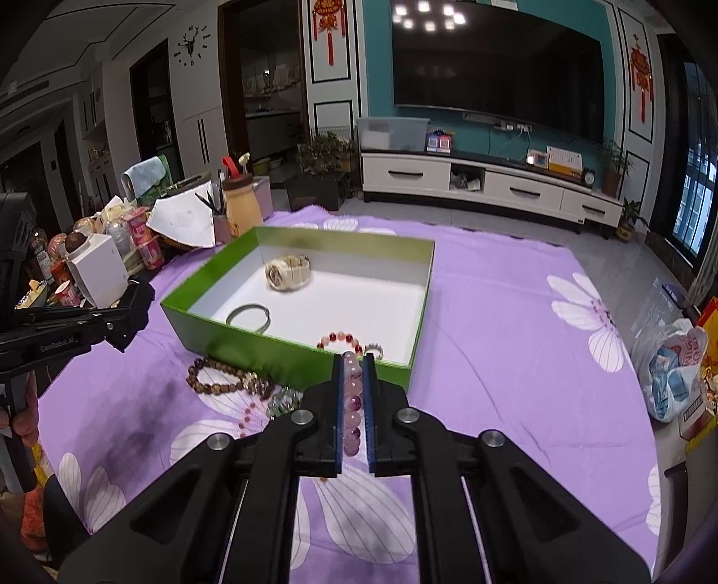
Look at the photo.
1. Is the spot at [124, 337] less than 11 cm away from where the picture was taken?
no
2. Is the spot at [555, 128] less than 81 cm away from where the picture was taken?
no
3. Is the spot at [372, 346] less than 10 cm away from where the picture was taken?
no
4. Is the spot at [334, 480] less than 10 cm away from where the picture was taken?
no
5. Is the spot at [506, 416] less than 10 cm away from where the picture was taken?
no
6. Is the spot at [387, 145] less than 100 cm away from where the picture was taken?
no
